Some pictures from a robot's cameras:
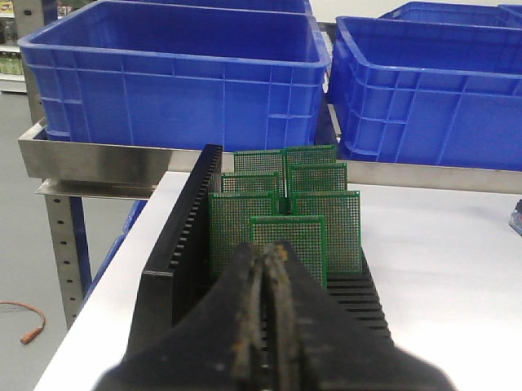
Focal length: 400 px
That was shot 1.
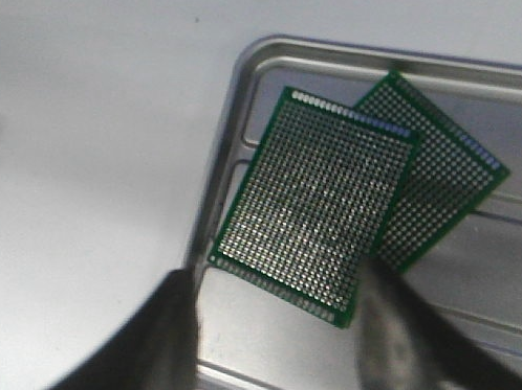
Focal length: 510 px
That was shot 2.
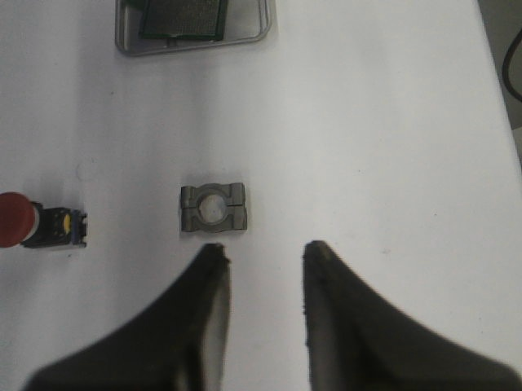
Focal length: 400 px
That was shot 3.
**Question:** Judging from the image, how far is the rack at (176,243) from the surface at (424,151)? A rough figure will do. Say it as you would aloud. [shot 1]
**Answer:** forty-five centimetres

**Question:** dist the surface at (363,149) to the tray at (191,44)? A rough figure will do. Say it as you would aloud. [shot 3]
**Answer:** eighteen centimetres

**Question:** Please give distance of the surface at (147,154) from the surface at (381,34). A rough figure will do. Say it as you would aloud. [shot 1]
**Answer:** fifty-two centimetres

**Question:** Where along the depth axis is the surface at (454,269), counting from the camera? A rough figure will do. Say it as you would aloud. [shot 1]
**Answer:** forty-four centimetres

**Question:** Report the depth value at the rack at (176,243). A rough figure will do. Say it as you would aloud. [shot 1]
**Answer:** twenty-nine centimetres

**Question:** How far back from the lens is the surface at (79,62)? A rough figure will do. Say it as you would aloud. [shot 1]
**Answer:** fifty-four centimetres

